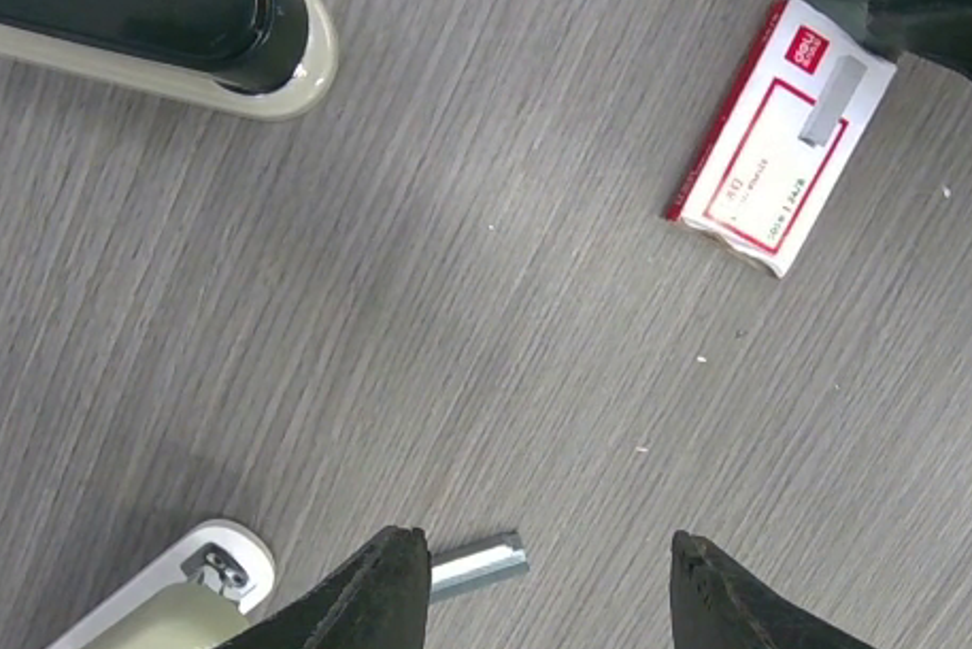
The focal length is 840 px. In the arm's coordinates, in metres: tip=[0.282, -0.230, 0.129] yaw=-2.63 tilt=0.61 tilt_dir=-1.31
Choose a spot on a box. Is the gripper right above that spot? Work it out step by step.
Box: at (809, 88)
Going straight down, the gripper lands at: (484, 396)
Error right in the image ≈ 0.092 m
Error up in the image ≈ 0.089 m
Image right, in the arm's axes = (cos(yaw), sin(yaw)) = (cos(-2.63), sin(-2.63)) = (-0.872, -0.490)
Image up, in the arm's axes = (-sin(yaw), cos(yaw)) = (0.490, -0.872)
Move = error right × image right + error up × image up = 0.092 × (-0.872, -0.490) + 0.089 × (0.490, -0.872) = (-0.037, -0.123) m
Target = tip + move = (0.282, -0.230) + (-0.037, -0.123) = (0.245, -0.353) m
Distance to move = √((-0.037)² + (-0.123)²) = 0.128 m
Lined up (within 0.02 m)? 0.128 ≥ 0.02, so no
